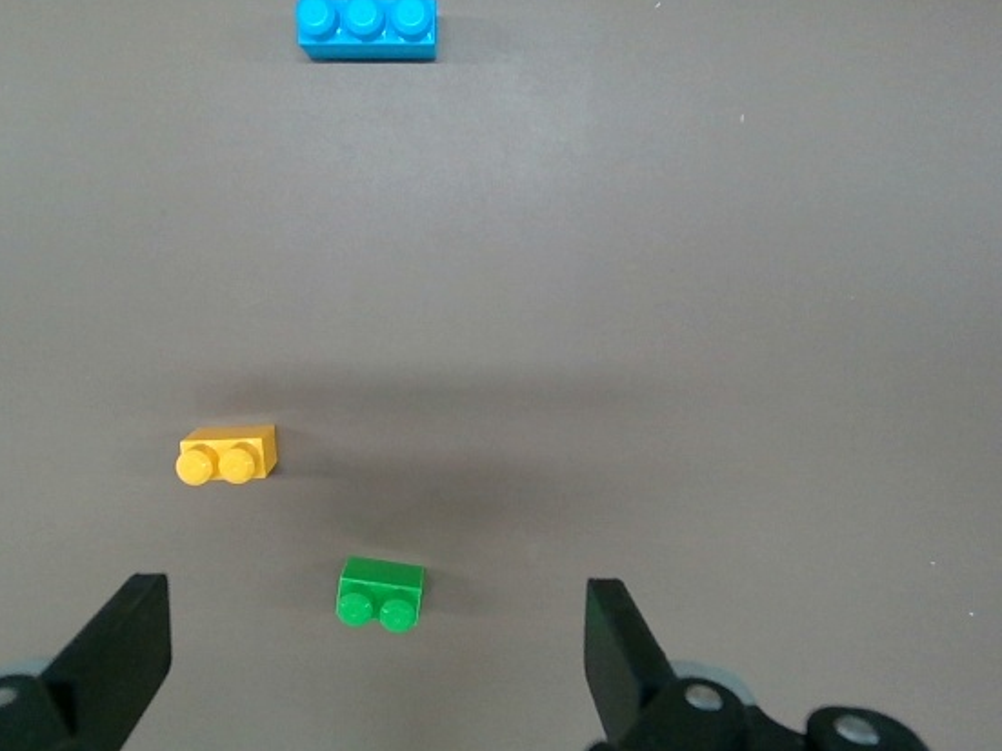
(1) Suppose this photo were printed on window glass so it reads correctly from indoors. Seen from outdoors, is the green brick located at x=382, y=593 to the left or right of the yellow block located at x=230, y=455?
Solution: Left.
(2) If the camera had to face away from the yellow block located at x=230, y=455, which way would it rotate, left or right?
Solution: Right.
